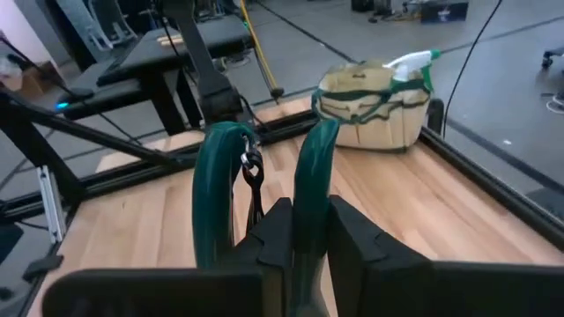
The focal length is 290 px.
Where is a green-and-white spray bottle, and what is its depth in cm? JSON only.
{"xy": [416, 61], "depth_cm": 49.5}
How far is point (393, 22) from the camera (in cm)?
411.4
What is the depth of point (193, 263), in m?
0.440
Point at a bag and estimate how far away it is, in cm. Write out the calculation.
Location: (376, 106)
Opposite edges: (312, 96), (424, 112)
Size in the image = sqrt((424 - 312)**2 + (112 - 96)**2) = 113 px
True size ~ 20.1 cm
Distance from the camera = focal length * true size / size in the image = 290 * 20.1 / 113 = 51.6 cm
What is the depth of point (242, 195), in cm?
54.8
